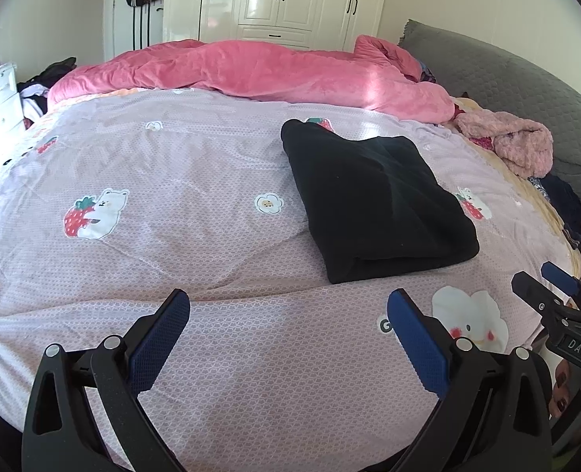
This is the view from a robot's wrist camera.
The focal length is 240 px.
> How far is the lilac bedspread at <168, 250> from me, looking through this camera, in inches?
approximately 8.3 inches
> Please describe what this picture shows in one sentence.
The picture shows a folded black cloth lying on a pale, strawberry-patterned bed cover, with a bunched pink blanket behind it and black gripper fingers with blue pads in the foreground.
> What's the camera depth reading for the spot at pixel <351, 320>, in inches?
approximately 7.4 inches
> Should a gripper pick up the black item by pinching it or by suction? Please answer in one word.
Pinching
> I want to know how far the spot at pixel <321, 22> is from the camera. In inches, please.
approximately 73.6 inches
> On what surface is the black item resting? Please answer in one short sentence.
It is resting on a bed.
